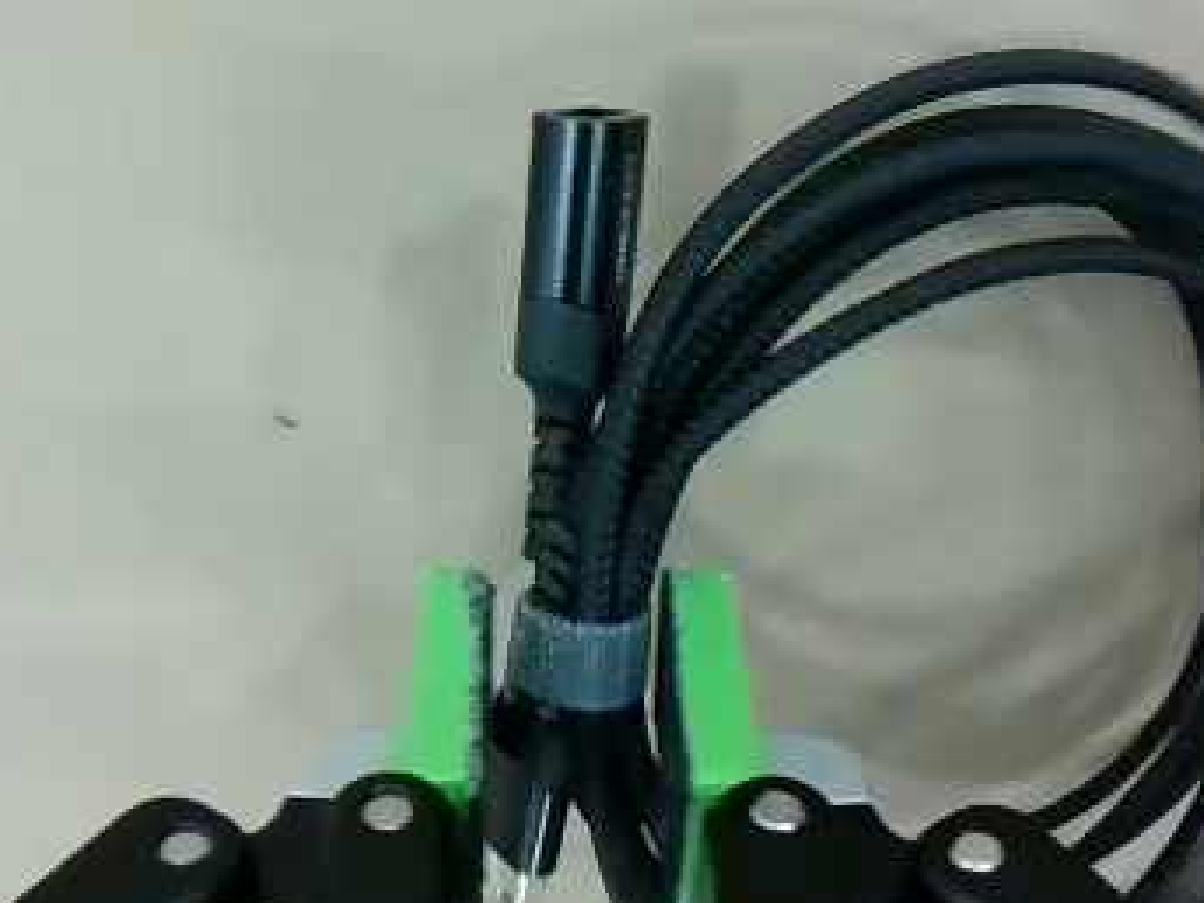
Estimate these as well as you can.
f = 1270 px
What does the chunky plug measure across?

1.2 centimetres

Actual length of the chunky plug, please.

3.3 centimetres

